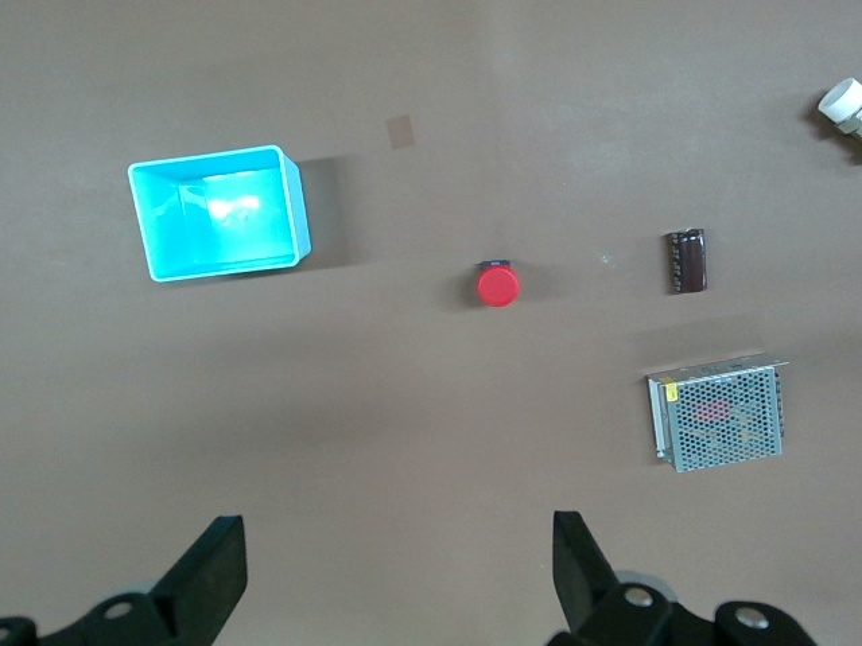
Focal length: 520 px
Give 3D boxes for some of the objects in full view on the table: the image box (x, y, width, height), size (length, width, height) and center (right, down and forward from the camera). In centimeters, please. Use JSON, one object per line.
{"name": "black cylindrical object", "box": [668, 229, 39, 64], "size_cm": [6.1, 3.1, 2.2], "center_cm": [26.0, -6.3, 52.7]}
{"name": "metal power supply", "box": [646, 355, 141, 117], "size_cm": [12.4, 10.5, 3.8], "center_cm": [29.8, 9.2, 54.7]}
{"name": "blue plastic bin", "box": [128, 145, 183, 136], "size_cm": [15.0, 11.3, 6.4], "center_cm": [-19.7, -10.6, 51.7]}

